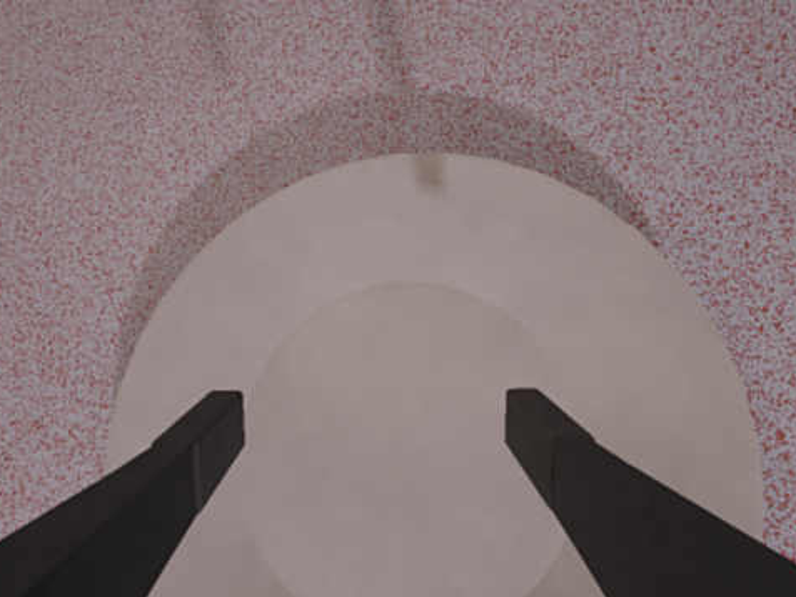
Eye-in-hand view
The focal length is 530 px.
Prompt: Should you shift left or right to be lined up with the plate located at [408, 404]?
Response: right

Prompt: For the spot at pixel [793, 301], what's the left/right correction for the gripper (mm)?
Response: right by 161 mm

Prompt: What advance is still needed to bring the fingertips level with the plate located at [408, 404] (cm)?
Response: ~7.3 cm

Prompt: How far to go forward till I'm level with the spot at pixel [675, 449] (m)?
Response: ~0.033 m

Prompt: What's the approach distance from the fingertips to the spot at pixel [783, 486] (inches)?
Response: ~1.2 in

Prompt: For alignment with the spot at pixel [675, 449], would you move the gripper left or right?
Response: right

